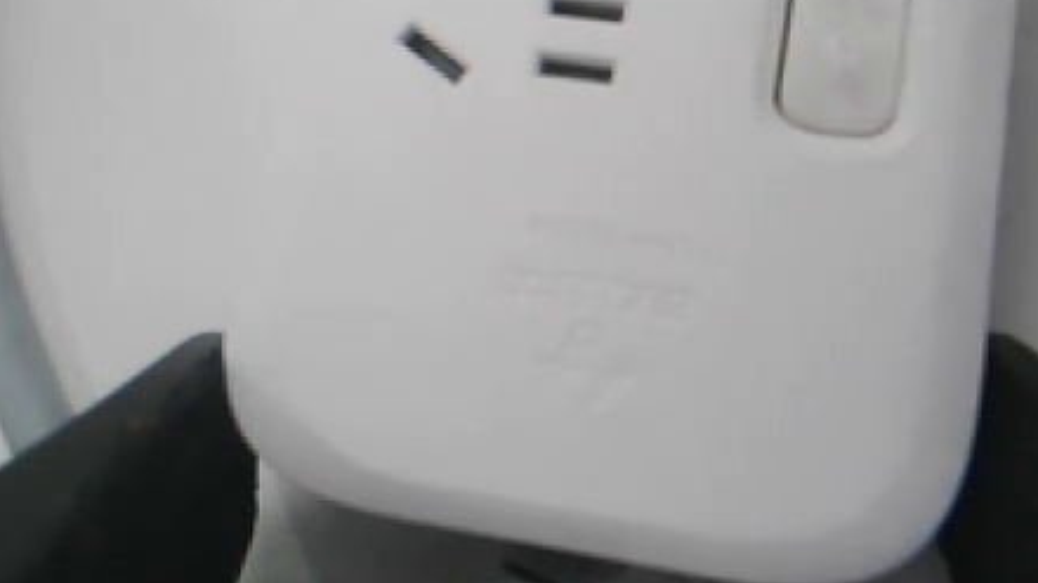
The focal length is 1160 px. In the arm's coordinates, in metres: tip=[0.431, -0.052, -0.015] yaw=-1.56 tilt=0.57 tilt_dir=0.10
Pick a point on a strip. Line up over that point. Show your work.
Strip: pixel (626, 258)
Going straight down, the gripper lands at: (611, 467)
Offset right in the image ≈ 0.002 m
Offset up in the image ≈ 0.018 m
Image right, in the arm's axes = (cos(yaw), sin(yaw)) = (cos(-1.56), sin(-1.56)) = (0.011, -1.000)
Image up, in the arm's axes = (-sin(yaw), cos(yaw)) = (1.000, 0.011)
Move = offset right × image right + offset up × image up = 0.002 × (0.011, -1.000) + 0.018 × (1.000, 0.011) = (0.018, -0.002) m
New position = tip + move = (0.431, -0.052) + (0.018, -0.002) = (0.449, -0.054) m
Length of the move = √(0.018² + (-0.002)²) = 0.018 m
Lined up before moving (within 0.02 m)? 0.018 < 0.02, so yes
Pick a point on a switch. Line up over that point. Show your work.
Switch: pixel (841, 43)
Going straight down, the gripper lands at: (611, 467)
Offset right in the image ≈ 0.021 m
Offset up in the image ≈ 0.036 m
Image right, in the arm's axes = (cos(yaw), sin(yaw)) = (cos(-1.56), sin(-1.56)) = (0.011, -1.000)
Image up, in the arm's axes = (-sin(yaw), cos(yaw)) = (1.000, 0.011)
Move = offset right × image right + offset up × image up = 0.021 × (0.011, -1.000) + 0.036 × (1.000, 0.011) = (0.036, -0.021) m
New position = tip + move = (0.431, -0.052) + (0.036, -0.021) = (0.467, -0.073) m
Length of the move = √(0.036² + (-0.021)²) = 0.042 m
Lined up before moving (within 0.02 m)? 0.042 ≥ 0.02, so no
